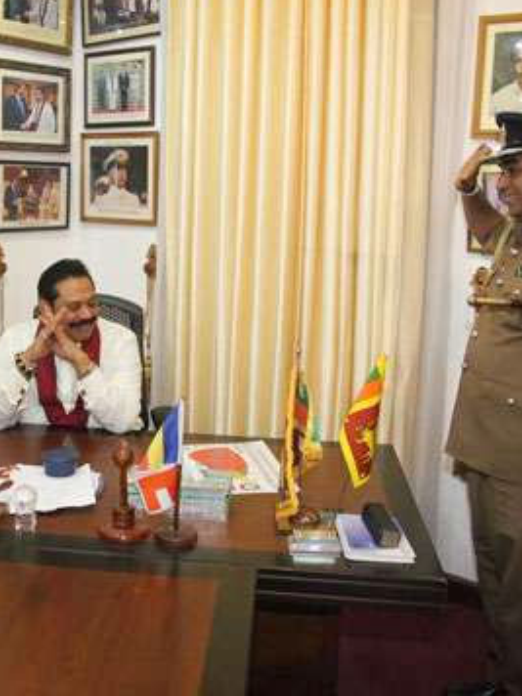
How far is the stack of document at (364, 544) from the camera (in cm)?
161.2
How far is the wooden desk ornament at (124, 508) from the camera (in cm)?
165.9
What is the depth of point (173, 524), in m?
1.63
